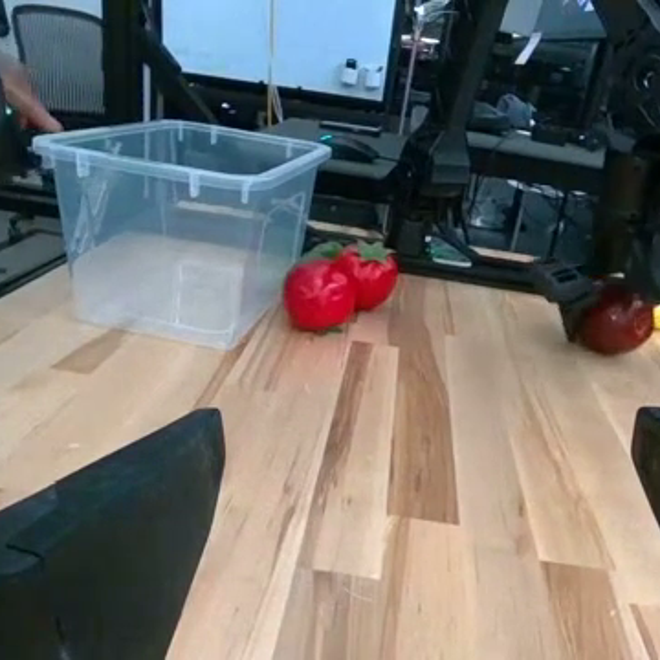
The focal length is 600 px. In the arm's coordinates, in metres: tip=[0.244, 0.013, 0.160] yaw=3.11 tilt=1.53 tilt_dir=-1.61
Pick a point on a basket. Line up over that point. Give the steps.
Basket: pixel (182, 219)
Where the gripper would land: below the image
Error right in the image ≈ -0.153 m
Error up in the image ≈ 0.348 m
Image right, in the arm's axes = (cos(yaw), sin(yaw)) = (cos(3.11), sin(3.11)) = (-1.000, 0.032)
Image up, in the arm's axes = (-sin(yaw), cos(yaw)) = (-0.032, -1.000)
Move = error right × image right + error up × image up = -0.153 × (-1.000, 0.032) + 0.348 × (-0.032, -1.000) = (0.142, -0.353) m
New position = tip + move = (0.244, 0.013) + (0.142, -0.353) = (0.386, -0.340) m
Length of the move = √(0.142² + (-0.353)²) = 0.380 m
Lined up to begin with (within 0.02 m)? 0.380 ≥ 0.02, so no
